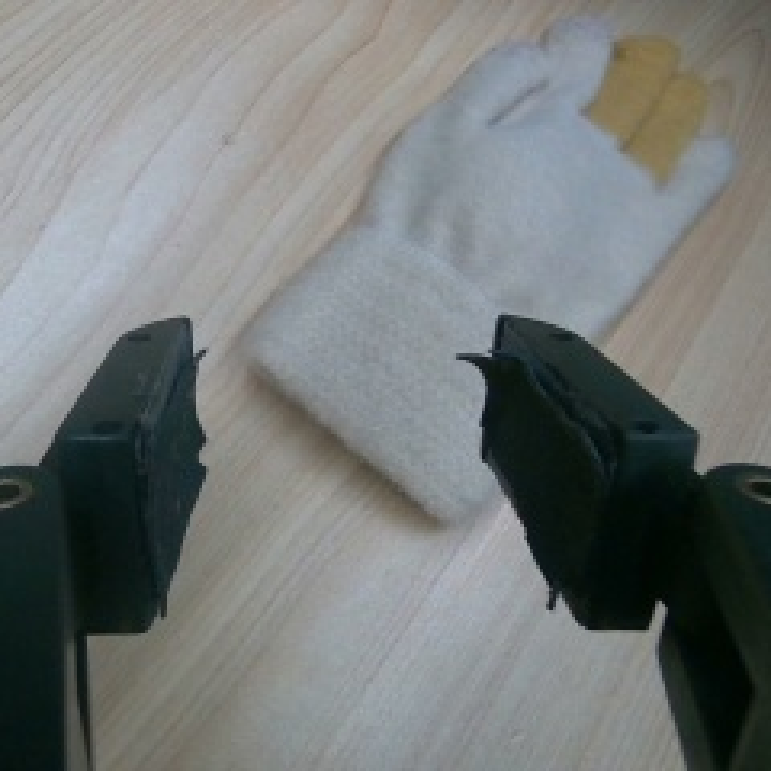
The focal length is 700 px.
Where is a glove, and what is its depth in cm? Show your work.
Position in the image: (518, 220)
Edge pixels: (387, 158), (605, 328)
Size in pixels = √((605 - 387)² + (328 - 158)²) = 276 px
Real size ≈ 8.3 cm
Distance from the camera = focal length × real size / size in pixels = 700 × 8.3 / 276 = 21.1 cm
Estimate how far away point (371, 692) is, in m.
0.166
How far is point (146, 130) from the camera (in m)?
0.208
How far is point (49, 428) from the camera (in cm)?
17.2
